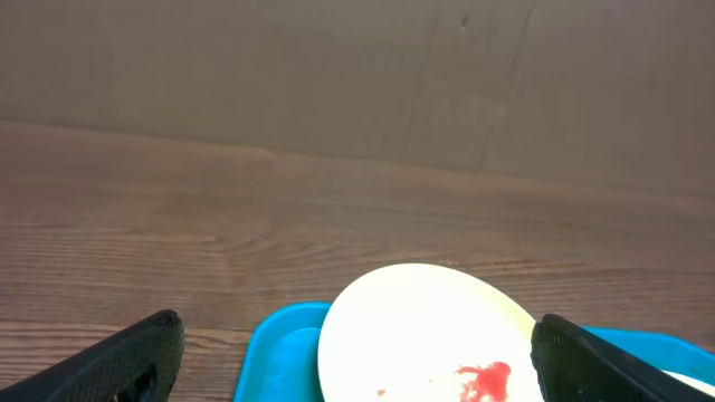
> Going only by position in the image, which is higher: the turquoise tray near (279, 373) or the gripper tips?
The gripper tips
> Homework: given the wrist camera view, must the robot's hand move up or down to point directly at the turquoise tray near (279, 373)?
Down
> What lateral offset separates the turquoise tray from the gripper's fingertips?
Left 56 millimetres
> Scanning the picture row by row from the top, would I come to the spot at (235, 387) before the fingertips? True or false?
False
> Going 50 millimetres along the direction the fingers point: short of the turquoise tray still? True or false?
True
